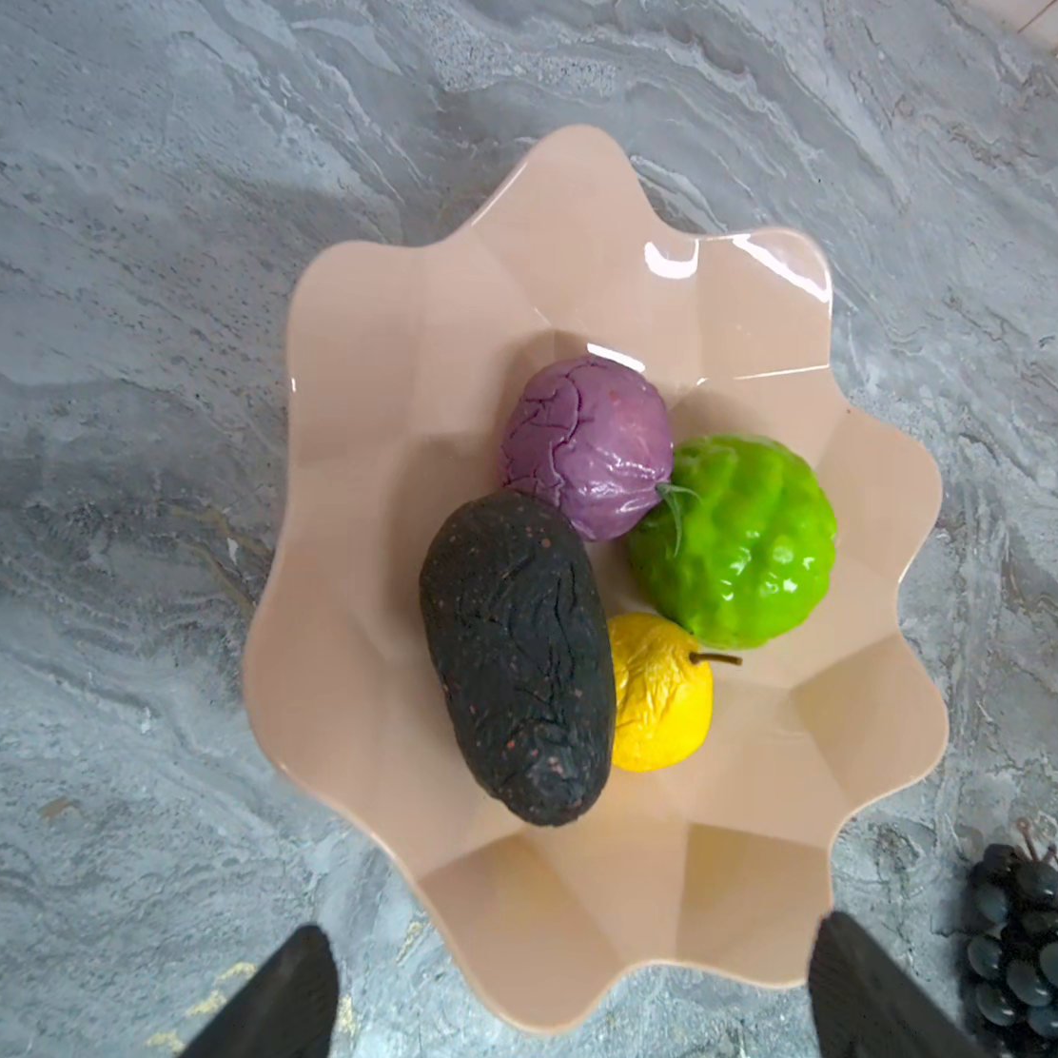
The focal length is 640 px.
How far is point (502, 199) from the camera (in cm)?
19.1
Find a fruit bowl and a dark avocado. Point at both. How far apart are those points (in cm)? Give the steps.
Fruit bowl: at (689, 873), depth ≈ 22.2 cm
Dark avocado: at (518, 636), depth ≈ 17.1 cm
Offset in the image plane ≈ 9.7 cm
Depth offset = 22.2 - 17.1 = 5.1 cm
Total distance = √(offset in the image plane² + depth offset²) = √(9.7² + 5.1²) = 11.0 cm
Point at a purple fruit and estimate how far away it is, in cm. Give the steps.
Location: (587, 438)
Opposite edges: (522, 396), (657, 486)
Apparent size = √((657 - 522)² + (486 - 396)²) = 162 px
Real size ≈ 5.1 cm
Distance = focal length · real size / apparent size = 640 · 5.1 / 162 = 20.1 cm
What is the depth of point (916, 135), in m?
0.40
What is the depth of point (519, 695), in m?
0.17
